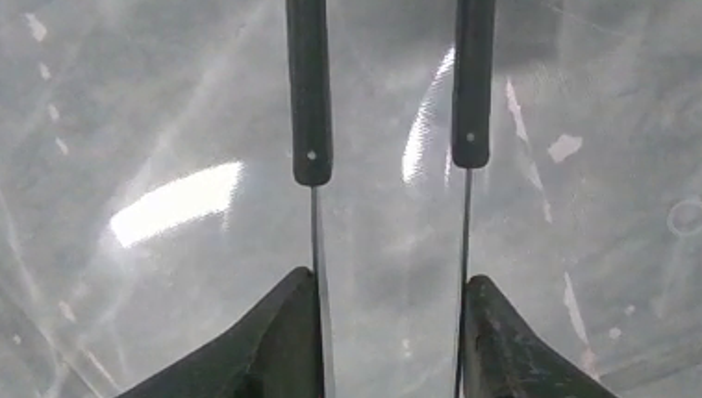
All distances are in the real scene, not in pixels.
Operator: Next, the distance between the spot at pixel 217,58 and the spot at pixel 25,102.
Robot: 50 millimeters.
Operator: If you measured straight from the spot at pixel 351,393 to the spot at pixel 182,21 with a ruler, what would you get?
Robot: 117 millimeters.
Operator: Please verify whether the lens is less than 80 millimeters from the spot at pixel 217,58.
Robot: No.
